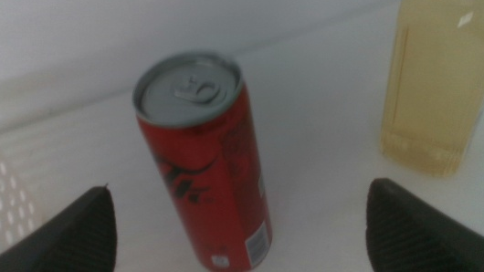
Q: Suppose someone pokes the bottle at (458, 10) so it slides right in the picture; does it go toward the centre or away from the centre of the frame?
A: Away from the centre.
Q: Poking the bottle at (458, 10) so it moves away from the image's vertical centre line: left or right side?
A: Left.
